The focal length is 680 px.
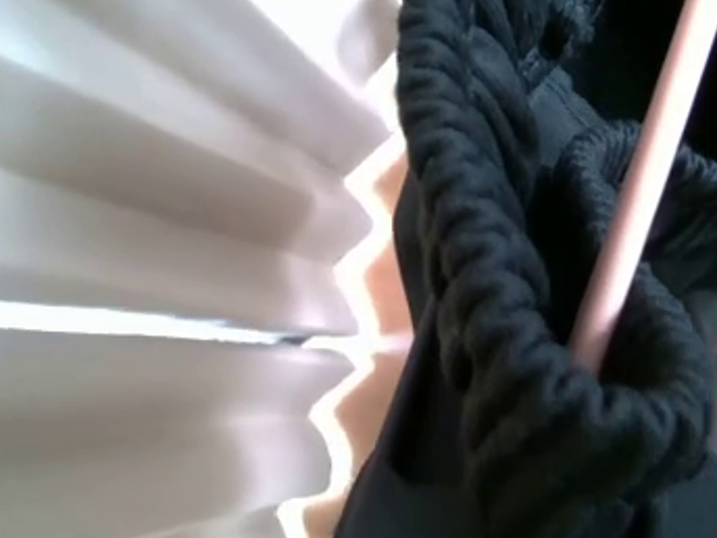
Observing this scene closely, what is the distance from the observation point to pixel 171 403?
36.76 inches

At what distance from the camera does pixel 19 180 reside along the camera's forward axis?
0.704 meters

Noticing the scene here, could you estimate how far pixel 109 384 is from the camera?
80.4 centimetres

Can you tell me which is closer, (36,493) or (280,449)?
(36,493)

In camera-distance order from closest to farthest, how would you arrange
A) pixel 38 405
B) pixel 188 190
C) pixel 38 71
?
pixel 38 71 → pixel 38 405 → pixel 188 190

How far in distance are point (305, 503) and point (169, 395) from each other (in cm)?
52.8

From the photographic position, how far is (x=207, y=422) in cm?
103.5

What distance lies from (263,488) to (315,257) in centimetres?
41.6

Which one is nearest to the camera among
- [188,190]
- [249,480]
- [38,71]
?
[38,71]

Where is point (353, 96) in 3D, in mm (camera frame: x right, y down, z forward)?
(-2, -290, 1175)

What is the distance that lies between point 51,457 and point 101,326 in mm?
154

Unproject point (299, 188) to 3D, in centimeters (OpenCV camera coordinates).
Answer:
(-8.3, -12.0, 105.5)

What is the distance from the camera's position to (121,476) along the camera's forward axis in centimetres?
85.0

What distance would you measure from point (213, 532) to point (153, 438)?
256mm

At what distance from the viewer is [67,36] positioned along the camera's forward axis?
0.704m

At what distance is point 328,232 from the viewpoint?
1235 millimetres

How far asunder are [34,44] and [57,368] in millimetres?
304

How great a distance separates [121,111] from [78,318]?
0.683 ft

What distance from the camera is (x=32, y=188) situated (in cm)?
71.4

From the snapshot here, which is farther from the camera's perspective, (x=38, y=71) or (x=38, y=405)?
(x=38, y=405)

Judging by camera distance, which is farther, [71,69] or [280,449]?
[280,449]

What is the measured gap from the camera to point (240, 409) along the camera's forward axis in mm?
1105

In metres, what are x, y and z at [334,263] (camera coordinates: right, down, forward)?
(-0.040, -0.009, 1.347)
